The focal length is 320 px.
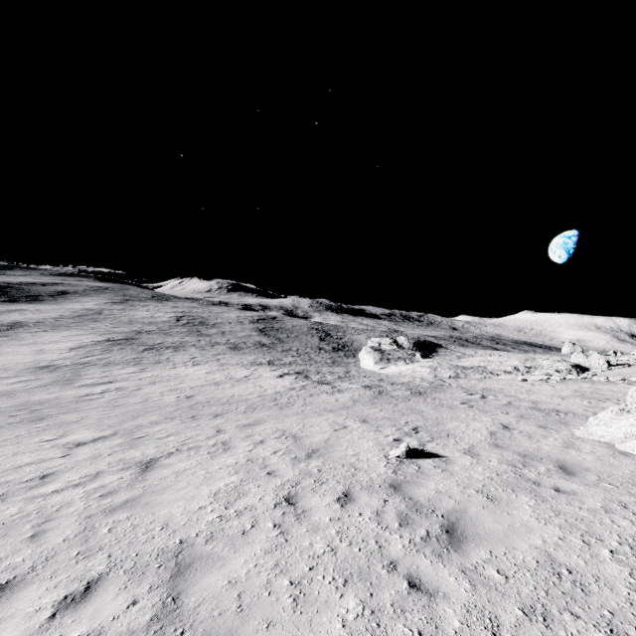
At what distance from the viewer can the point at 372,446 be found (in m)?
9.09

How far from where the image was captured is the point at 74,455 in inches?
342

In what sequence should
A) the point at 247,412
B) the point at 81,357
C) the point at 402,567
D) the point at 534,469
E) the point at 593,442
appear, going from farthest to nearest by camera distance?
the point at 81,357, the point at 247,412, the point at 593,442, the point at 534,469, the point at 402,567

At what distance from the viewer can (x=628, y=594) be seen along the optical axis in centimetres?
363

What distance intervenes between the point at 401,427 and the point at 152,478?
7660 millimetres

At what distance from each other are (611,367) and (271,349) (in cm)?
4417

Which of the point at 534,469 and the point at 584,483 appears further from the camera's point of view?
the point at 534,469

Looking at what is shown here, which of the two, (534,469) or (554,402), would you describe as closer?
(534,469)

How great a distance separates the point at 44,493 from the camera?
21.6 feet

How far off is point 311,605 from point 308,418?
8.82 meters

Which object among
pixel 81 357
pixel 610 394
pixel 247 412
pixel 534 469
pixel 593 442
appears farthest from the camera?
pixel 81 357

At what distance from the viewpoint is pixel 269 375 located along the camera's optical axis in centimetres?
2798

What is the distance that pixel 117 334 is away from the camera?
54.2 metres

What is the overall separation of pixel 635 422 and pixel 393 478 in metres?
7.47

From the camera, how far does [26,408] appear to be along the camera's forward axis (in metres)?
14.4

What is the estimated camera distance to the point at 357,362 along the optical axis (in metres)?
52.9

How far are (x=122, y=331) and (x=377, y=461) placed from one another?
61.2 m

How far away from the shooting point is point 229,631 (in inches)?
133

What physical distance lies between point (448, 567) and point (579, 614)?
52.7 inches

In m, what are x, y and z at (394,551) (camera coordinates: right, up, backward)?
(1.09, -3.35, -4.57)

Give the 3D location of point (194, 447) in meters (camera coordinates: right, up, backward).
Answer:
(-3.59, -3.77, -9.23)

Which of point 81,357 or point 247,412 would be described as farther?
point 81,357

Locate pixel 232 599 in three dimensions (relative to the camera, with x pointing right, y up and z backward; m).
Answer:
(-1.02, -3.36, -3.79)
